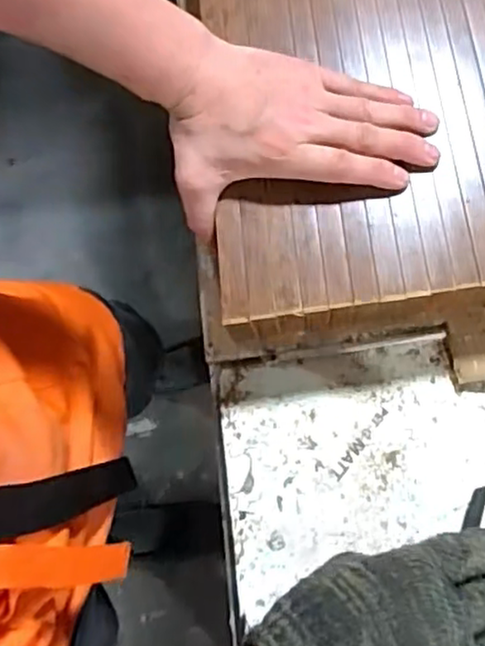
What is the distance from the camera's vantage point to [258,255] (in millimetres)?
408

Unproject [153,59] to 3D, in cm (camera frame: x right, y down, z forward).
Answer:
(-5.0, -15.0, 36.1)

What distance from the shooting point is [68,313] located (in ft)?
2.111

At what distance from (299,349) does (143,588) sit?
990 millimetres

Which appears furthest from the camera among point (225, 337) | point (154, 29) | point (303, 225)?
point (225, 337)

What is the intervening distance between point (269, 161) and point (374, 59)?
0.380 feet

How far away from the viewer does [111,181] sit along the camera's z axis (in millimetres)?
1365

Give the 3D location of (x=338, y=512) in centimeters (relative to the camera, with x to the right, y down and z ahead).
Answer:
(6.4, 11.4, 44.0)

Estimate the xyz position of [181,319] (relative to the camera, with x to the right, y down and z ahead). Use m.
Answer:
(-0.110, -0.020, 1.337)

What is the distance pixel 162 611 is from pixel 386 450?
975 millimetres

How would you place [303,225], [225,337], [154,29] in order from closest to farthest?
[154,29] < [303,225] < [225,337]

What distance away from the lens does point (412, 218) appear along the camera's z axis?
0.396m

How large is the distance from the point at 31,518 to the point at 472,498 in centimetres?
28.8

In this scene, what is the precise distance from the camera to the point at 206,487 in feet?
4.089

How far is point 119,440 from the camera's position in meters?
0.711

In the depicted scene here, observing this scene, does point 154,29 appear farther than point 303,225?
No

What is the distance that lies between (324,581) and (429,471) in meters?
0.113

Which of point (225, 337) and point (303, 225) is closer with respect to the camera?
point (303, 225)

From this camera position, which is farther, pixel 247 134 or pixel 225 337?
pixel 225 337

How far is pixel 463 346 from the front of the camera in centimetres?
43.5

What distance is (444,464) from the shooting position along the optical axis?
1.431 feet

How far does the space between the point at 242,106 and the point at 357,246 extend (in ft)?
0.364

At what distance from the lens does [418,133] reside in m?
0.397
